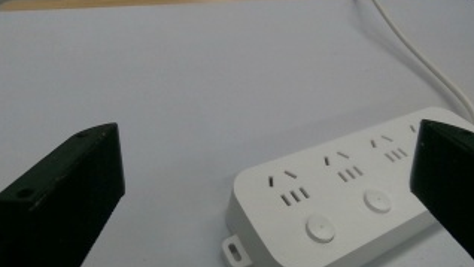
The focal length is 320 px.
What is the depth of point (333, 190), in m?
0.186
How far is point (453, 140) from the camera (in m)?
0.079
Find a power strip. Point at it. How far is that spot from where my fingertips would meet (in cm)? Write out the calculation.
Where the fingertips would meet: at (260, 138), depth ≈ 11.4 cm
Power strip: at (333, 199), depth ≈ 18.1 cm
Ahead = object depth − fingertip depth = 18.1 − 11.4 = 6.7 cm
Right of the fingertips ≈ 4.7 cm
Down from the fingertips ≈ 3.9 cm
Straight-line distance = √(ahead² + right² + down²) = √(6.7² + 4.7² + 3.9²) = 9.1 cm
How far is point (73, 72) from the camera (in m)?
0.306
